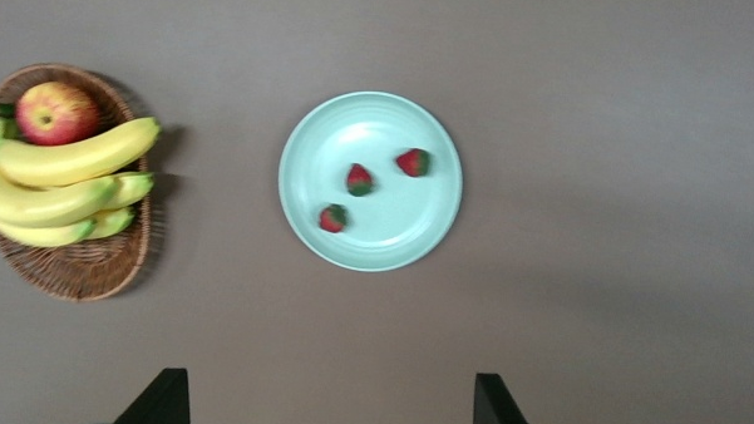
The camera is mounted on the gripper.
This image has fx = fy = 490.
How much should the claw move across and up or down to aim at the pale mint plate at (x=397, y=223), in metres? No need to be exact. Count right and down as positive. (+0.05, -0.02)
How far is the small red strawberry at (x=415, y=162) displaced sideways from the gripper fingers, in metres? No need to be exact. Count right as positive. +0.07
Tell me the up/down offset of the small red strawberry at (x=415, y=162) relative to the end effector's line of sight in the wrist image. In metres, please. No need to be exact. Use signs: + is down. -0.09
Depth to the small red strawberry at (x=415, y=162), please. In metres, please. No need to be exact. 0.52
How deep is the pale mint plate at (x=397, y=223) relative to the fingertips, in the gripper's pointing direction, in metres? No need to be exact. 0.40
